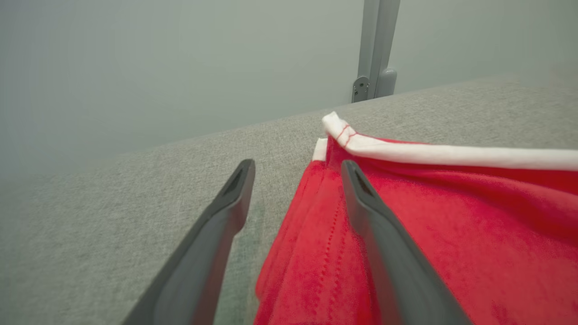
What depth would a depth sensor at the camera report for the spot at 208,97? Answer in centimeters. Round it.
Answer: 45
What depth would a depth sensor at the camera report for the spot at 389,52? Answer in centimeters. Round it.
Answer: 46
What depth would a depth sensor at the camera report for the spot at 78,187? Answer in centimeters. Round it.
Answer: 16
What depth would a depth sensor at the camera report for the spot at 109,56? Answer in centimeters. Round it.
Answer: 36
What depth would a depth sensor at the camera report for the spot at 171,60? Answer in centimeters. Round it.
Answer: 39
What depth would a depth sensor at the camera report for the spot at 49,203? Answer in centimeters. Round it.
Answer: 15
